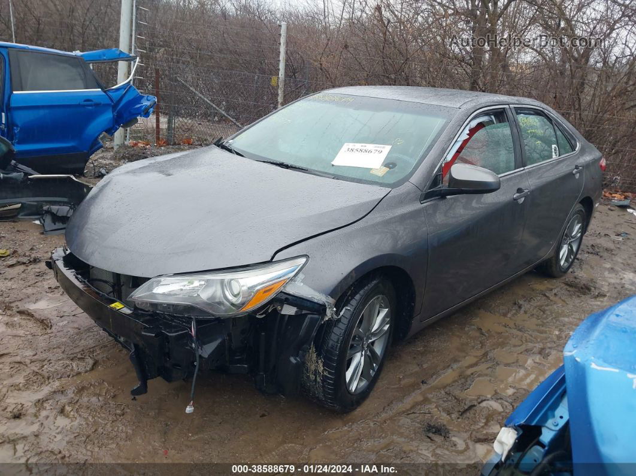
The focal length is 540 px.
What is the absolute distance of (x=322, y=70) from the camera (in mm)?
9797

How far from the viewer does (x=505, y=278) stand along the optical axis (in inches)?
157

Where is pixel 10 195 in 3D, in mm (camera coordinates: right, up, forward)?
(-2714, 375, 4746)

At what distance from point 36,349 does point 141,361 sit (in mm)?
1169

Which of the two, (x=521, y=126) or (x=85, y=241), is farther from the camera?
(x=521, y=126)

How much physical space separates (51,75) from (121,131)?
2.36 m

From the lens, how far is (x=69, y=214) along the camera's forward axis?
14.3ft

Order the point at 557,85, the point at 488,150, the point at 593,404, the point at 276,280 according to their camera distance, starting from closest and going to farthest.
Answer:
the point at 593,404
the point at 276,280
the point at 488,150
the point at 557,85

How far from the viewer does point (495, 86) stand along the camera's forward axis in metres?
9.09

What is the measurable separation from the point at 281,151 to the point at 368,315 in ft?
4.20

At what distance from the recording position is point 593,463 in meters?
1.49

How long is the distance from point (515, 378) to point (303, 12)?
10.5 metres

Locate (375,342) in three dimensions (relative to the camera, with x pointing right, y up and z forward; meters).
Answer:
(0.32, -0.58, 2.96)

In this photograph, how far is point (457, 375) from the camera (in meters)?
3.36

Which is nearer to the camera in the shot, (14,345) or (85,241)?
(85,241)

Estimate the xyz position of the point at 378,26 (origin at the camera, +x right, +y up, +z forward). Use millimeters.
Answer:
(1041, 3665, 9297)

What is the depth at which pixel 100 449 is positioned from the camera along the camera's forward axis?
8.04 ft

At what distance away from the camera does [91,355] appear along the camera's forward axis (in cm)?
316

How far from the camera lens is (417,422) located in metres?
2.85

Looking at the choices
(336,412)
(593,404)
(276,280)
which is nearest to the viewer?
(593,404)

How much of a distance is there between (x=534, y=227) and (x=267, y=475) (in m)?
2.77

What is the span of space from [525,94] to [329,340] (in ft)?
26.3
